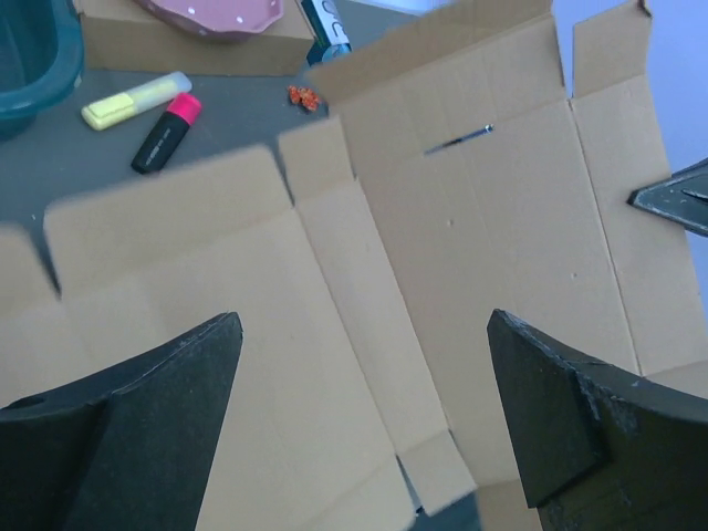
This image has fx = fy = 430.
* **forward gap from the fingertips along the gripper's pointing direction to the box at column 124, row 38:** 0.342 m.
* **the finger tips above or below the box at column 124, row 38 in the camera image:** Below.
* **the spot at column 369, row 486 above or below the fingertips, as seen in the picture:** Below.
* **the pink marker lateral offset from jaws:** Left by 0.185 m.
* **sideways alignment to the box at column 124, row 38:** Left by 0.227 m.
